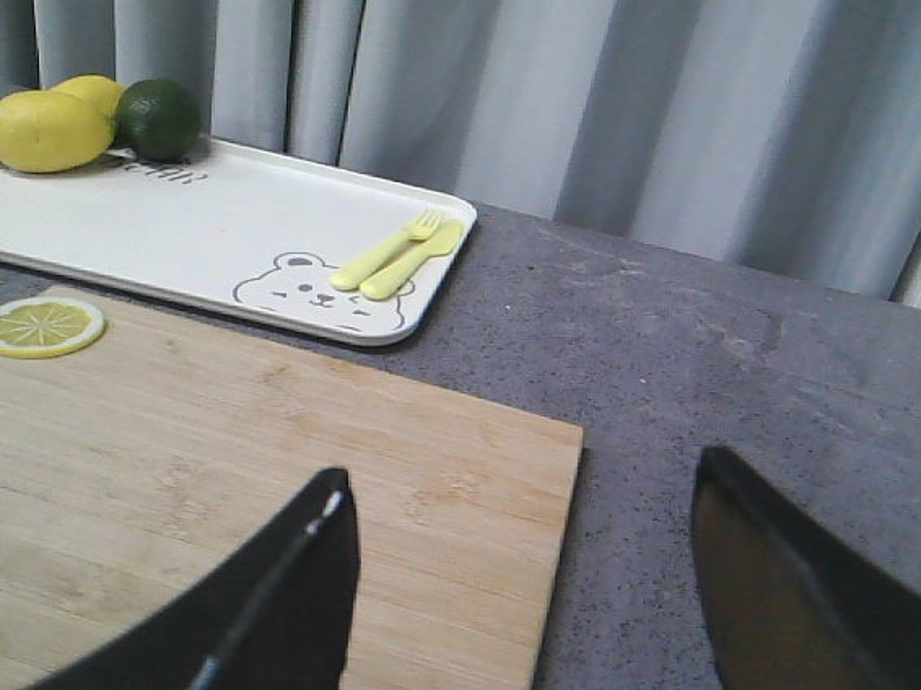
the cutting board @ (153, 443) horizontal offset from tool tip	Left 0.173 m
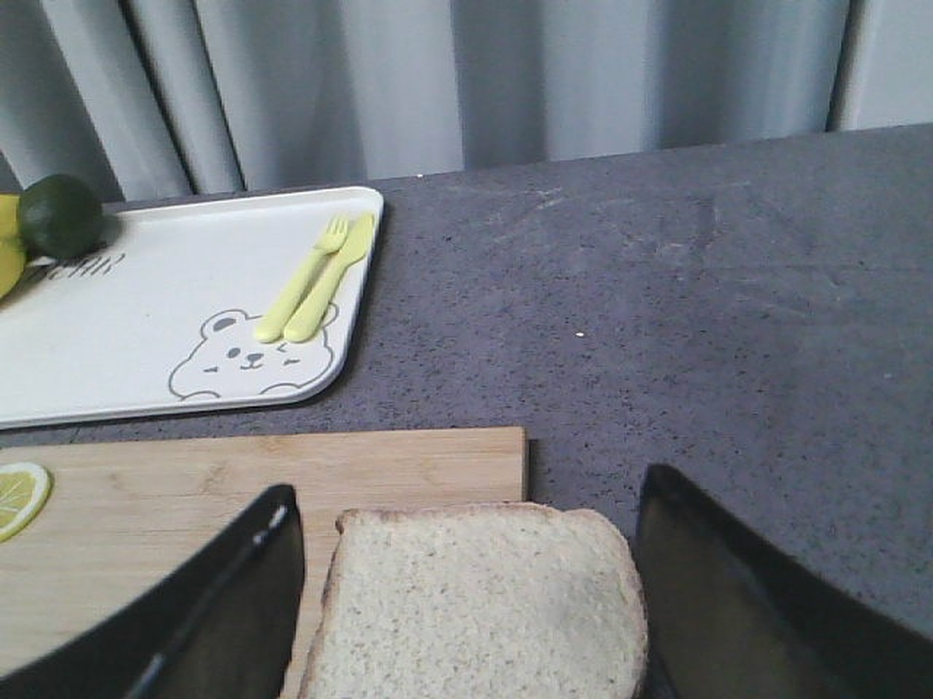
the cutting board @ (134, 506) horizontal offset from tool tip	Left 0.181 m
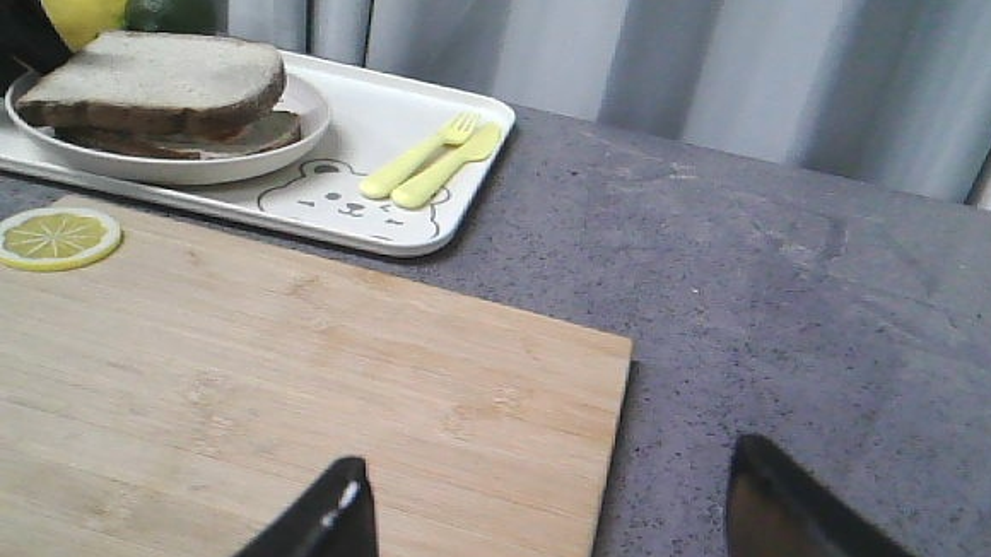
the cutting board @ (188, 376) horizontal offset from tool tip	Left 0.157 m
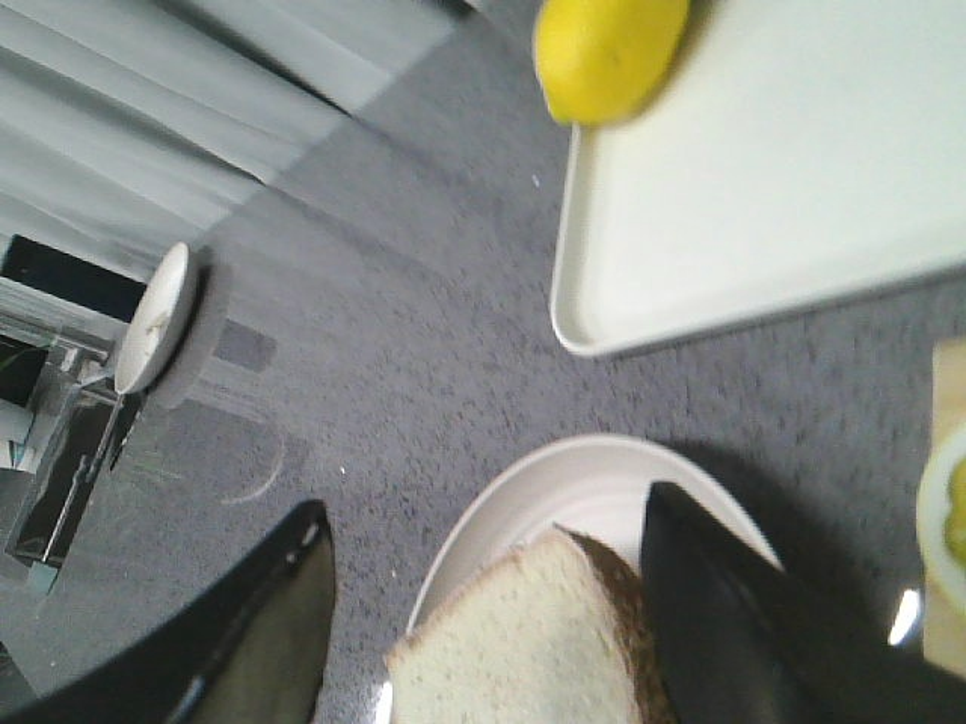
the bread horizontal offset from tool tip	Right 0.016 m
